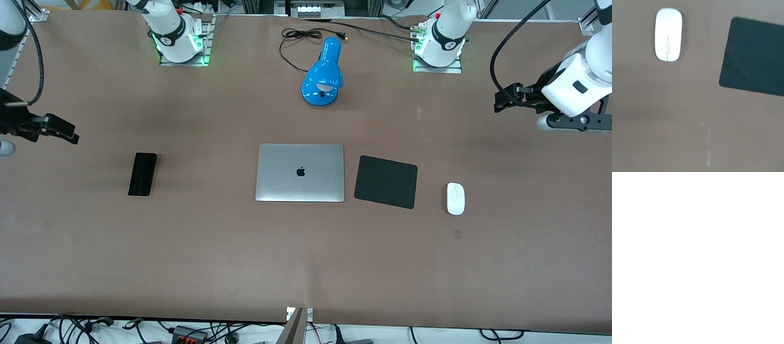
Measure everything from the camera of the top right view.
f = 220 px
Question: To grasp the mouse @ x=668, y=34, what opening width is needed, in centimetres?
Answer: About 5.8 cm

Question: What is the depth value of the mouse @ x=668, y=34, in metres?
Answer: About 0.481 m

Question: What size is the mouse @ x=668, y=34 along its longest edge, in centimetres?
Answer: About 11.4 cm

